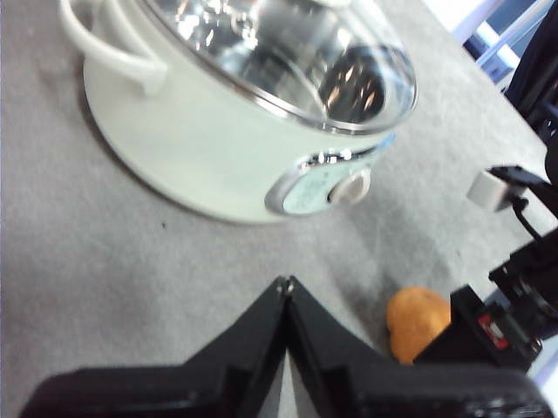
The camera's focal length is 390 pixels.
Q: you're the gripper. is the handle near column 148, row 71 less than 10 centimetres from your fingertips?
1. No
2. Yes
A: 1.
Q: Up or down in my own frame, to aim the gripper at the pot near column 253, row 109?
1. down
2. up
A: 2.
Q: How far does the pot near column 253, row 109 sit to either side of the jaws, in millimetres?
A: left by 19 millimetres
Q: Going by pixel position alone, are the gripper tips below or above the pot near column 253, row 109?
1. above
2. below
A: 2.
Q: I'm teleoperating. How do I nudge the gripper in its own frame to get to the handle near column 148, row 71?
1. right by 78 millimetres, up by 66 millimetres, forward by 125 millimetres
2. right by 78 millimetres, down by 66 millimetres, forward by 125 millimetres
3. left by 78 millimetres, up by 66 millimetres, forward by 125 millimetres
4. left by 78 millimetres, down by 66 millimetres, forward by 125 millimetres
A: 3.
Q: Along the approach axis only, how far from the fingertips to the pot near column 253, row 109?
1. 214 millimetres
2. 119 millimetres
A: 2.
